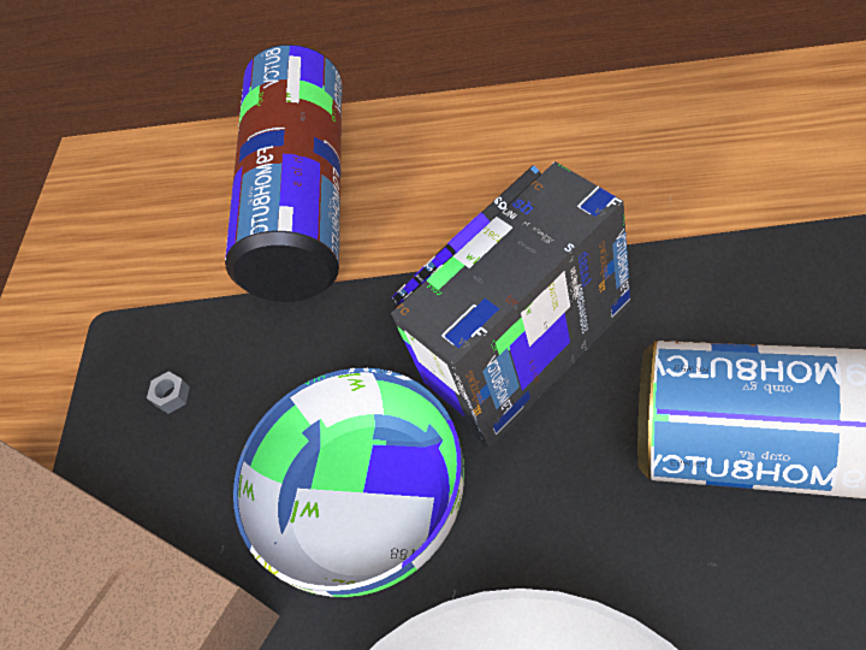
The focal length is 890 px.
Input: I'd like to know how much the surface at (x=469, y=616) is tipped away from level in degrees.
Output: 75 degrees
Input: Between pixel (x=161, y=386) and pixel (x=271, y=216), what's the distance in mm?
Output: 100 millimeters
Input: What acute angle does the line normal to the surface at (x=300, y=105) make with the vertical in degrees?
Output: 31 degrees
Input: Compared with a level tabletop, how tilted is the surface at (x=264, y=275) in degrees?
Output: 90 degrees
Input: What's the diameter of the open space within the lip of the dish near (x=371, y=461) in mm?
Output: 90 millimeters
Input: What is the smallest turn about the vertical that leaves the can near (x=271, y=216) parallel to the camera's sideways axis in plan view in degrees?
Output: 87 degrees
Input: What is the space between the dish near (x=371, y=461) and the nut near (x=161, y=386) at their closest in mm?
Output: 64 millimeters
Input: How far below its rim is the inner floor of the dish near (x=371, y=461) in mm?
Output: 28 millimeters
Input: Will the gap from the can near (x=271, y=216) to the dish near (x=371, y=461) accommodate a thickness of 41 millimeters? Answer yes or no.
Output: Yes
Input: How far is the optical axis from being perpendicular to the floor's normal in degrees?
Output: 55 degrees
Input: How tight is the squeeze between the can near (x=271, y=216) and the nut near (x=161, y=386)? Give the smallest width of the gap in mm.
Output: 51 millimeters
